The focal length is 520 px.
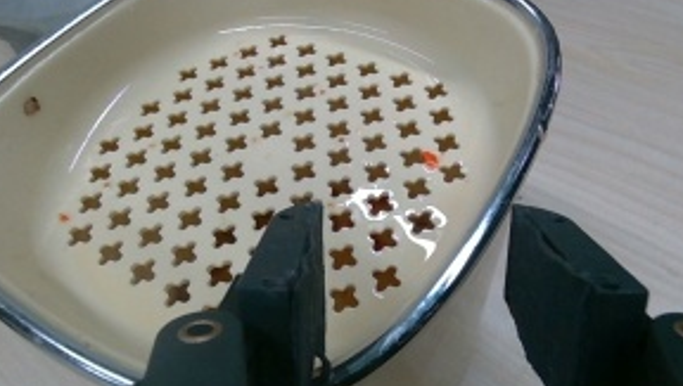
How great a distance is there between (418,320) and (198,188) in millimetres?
90

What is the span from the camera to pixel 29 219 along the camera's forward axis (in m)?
0.14

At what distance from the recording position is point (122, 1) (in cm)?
17.1

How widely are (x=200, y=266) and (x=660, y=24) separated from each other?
341mm

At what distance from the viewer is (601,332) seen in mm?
69

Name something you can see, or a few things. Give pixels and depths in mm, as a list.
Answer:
- perforated insert [271,164]: 148 mm

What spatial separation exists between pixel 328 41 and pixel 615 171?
17.3cm

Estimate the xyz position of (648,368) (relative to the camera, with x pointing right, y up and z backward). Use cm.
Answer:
(4.1, -2.4, -6.6)

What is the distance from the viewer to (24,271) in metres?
0.12

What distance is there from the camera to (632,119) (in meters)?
0.28

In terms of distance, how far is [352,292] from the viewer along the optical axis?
0.12 meters

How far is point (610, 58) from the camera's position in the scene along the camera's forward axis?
0.31 meters

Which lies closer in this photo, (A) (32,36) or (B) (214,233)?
(B) (214,233)

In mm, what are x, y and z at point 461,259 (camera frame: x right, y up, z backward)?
(19, -11, -82)

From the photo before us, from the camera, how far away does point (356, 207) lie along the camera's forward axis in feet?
0.43

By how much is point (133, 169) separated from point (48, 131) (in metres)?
0.03

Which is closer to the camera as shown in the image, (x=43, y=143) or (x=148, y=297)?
(x=148, y=297)
